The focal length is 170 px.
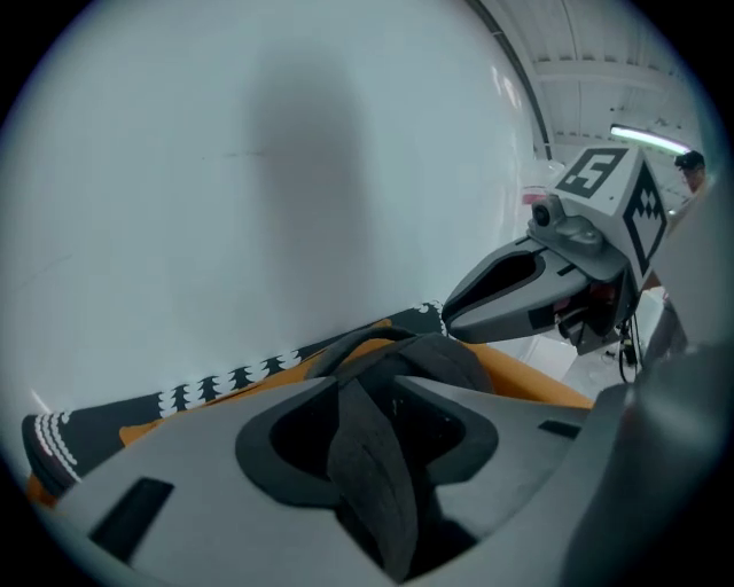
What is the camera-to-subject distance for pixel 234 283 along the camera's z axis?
0.25 m

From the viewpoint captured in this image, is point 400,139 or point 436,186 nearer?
point 400,139

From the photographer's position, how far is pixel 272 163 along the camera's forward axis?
0.23 meters

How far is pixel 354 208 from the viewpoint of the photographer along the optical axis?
34.2 cm

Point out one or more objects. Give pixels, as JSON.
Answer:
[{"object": "grey shoulder strap", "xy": [373, 459]}]

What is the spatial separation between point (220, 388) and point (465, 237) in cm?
87.3

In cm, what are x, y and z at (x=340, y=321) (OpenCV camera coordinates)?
(-6.8, 7.0, 40.8)

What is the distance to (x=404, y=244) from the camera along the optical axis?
45.3cm

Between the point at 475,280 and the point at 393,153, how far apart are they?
15.08 inches

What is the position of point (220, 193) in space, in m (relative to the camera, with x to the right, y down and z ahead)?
(-0.230, -0.154, 0.198)

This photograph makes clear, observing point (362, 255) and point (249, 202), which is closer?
point (249, 202)

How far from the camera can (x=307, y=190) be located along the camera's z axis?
0.28 metres

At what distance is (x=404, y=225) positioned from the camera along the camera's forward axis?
1.418 feet

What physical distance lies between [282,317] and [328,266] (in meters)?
0.14

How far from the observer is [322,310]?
1.218 feet

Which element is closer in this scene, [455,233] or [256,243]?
[256,243]

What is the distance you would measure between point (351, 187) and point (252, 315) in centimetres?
31.8

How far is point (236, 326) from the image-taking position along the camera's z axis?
272 mm
